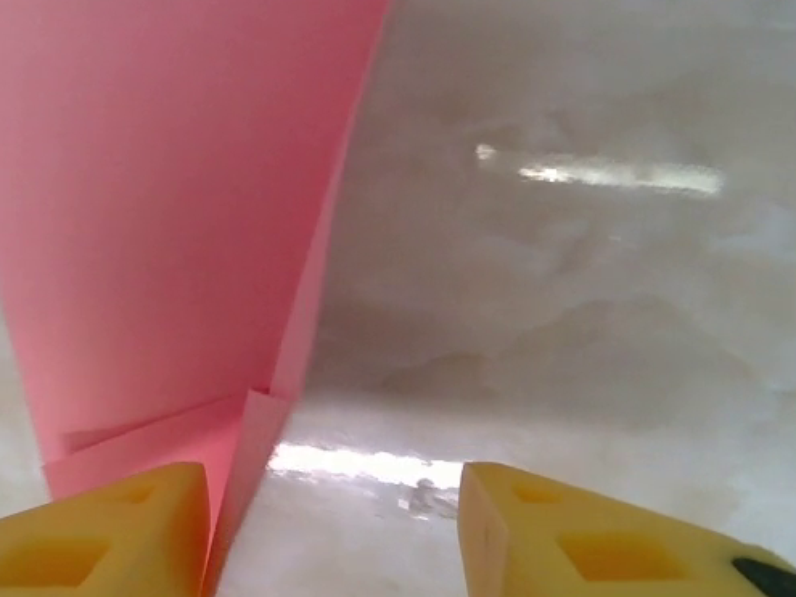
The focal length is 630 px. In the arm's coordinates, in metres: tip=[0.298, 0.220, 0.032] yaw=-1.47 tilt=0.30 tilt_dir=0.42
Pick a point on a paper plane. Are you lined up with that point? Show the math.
Paper plane: at (163, 134)
Spot straight below the gripper: (347, 422)
Gap right in the image ~ -0.032 m
Gap up in the image ~ 0.052 m
Image right, in the arm's axes = (cos(yaw), sin(yaw)) = (cos(-1.47), sin(-1.47)) = (0.101, -0.995)
Image up, in the arm's axes = (-sin(yaw), cos(yaw)) = (0.995, 0.101)
Move = gap right * image right + gap up * image up = -0.032 * (0.101, -0.995) + 0.052 * (0.995, 0.101) = (0.049, 0.037) m
Target = tip + move = (0.298, 0.220) + (0.049, 0.037) = (0.347, 0.257) m
Distance to move = sqrt(0.049**2 + 0.037**2) = 0.061 m
Lined up (within 0.02 m)? 0.061 >= 0.02, so no
